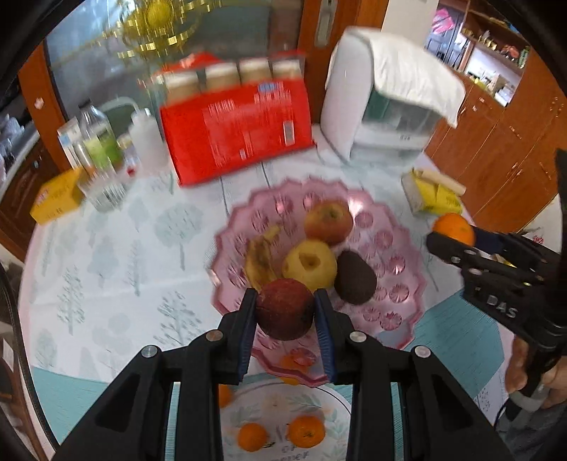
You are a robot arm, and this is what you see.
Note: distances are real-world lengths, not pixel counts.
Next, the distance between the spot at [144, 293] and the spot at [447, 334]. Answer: The distance from the spot at [144, 293] to the spot at [447, 334] is 49.7 cm.
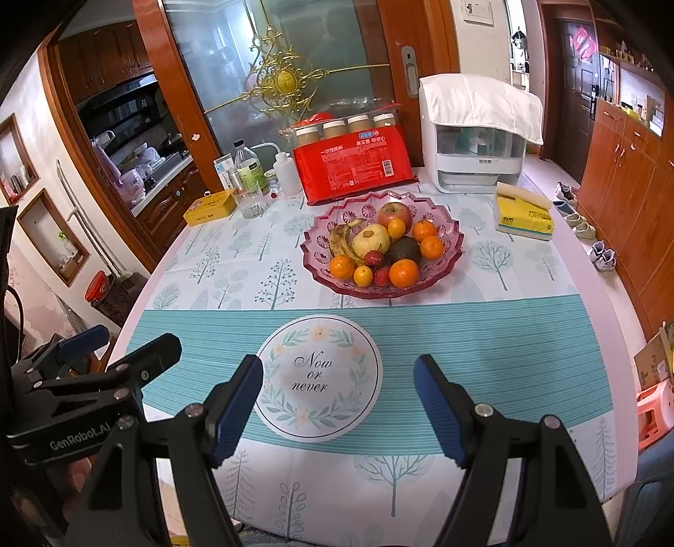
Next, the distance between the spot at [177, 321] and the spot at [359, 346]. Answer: The distance from the spot at [177, 321] to the spot at [359, 346] is 40.1 cm.
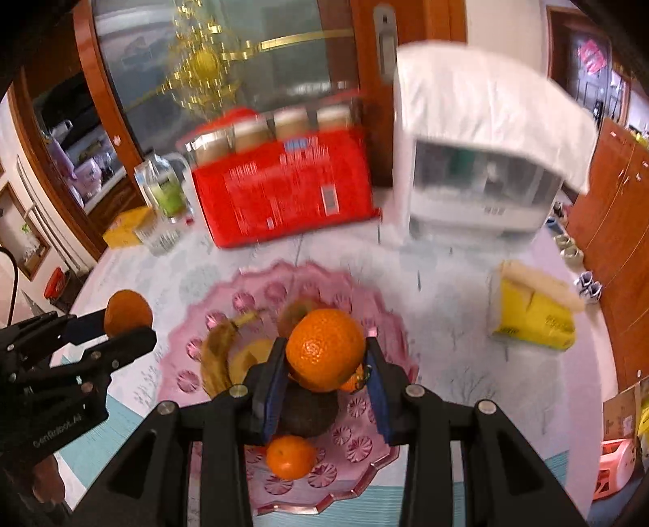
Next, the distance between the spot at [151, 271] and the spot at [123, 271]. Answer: The distance from the spot at [151, 271] to the spot at [123, 271] is 11.8 cm.
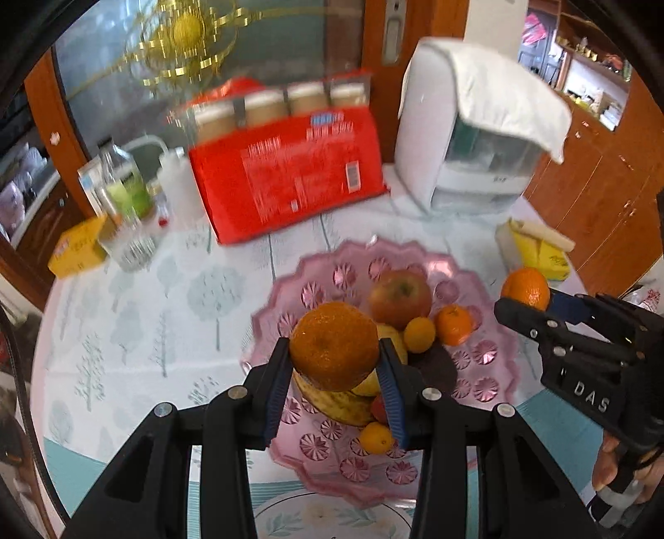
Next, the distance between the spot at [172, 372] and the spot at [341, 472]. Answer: The distance from the spot at [172, 372] to the spot at [341, 472] is 22.9 cm.
